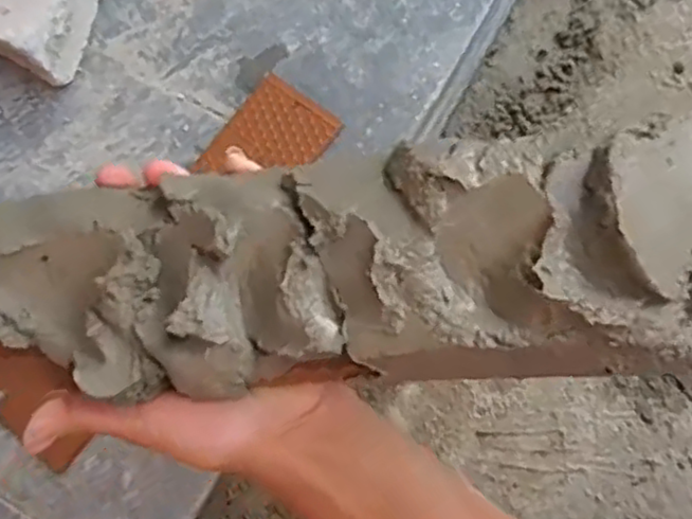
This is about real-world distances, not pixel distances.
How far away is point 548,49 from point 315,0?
26.6 centimetres

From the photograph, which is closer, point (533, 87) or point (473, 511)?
point (473, 511)

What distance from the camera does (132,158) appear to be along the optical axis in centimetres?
68.6

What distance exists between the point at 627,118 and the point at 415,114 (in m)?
0.233

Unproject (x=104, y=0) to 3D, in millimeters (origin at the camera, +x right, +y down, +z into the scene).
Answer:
(-252, -268, 734)

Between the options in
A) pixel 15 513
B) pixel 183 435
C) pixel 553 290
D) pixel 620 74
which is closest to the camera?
pixel 553 290

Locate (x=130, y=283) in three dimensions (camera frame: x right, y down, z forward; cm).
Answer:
(-9.1, 1.0, 29.4)

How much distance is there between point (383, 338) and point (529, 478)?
0.465 m

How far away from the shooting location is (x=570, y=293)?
0.251 metres

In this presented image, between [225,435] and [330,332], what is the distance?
7.6 centimetres

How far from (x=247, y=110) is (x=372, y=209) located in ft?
1.468

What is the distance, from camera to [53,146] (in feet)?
2.299

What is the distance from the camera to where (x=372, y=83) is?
0.688m

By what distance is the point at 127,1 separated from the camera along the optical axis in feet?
2.407

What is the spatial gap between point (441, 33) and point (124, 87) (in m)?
0.316

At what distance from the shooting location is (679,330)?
0.254 meters

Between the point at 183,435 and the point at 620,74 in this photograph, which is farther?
the point at 620,74

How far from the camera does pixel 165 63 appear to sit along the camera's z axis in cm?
71.4

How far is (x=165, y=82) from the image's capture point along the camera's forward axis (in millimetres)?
708

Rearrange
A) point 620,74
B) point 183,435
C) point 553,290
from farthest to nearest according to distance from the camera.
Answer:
point 620,74 → point 183,435 → point 553,290

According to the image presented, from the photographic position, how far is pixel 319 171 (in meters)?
0.284

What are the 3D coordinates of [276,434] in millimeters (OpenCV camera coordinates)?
(-31, 76, 309)
